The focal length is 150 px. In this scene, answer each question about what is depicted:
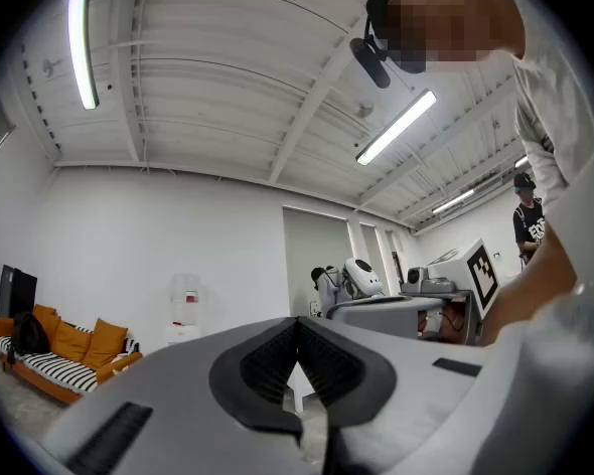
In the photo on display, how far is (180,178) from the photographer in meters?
1.74

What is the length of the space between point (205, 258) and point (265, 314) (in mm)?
933

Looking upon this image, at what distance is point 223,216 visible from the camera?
1830mm

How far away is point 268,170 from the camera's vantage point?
7.349ft

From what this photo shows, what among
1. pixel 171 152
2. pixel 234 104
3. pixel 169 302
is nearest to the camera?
pixel 169 302

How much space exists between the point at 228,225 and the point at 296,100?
5.475 ft

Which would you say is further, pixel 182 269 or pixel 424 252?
pixel 424 252

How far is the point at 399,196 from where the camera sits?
10.013ft

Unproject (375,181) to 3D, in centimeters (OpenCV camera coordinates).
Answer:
(147.7, -106.2, 260.4)

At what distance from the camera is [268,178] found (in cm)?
218.1

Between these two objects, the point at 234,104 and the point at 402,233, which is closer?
the point at 234,104

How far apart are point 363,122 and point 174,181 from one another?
2601mm

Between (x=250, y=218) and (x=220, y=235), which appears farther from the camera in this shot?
(x=250, y=218)

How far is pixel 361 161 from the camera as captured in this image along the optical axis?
173.2 centimetres

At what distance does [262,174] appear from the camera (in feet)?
7.10

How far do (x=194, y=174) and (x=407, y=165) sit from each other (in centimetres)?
331.1

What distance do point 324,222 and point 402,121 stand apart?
194.9 cm

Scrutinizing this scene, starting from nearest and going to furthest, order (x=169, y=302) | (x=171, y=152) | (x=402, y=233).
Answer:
1. (x=169, y=302)
2. (x=171, y=152)
3. (x=402, y=233)

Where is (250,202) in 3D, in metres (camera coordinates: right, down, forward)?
(-0.673, -0.502, 2.100)

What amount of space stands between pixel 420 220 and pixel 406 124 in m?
4.20

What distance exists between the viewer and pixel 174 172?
1.73m

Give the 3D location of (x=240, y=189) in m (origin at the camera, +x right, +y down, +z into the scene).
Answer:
(-0.840, -0.711, 2.112)

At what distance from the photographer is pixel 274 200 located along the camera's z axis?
91.36 inches
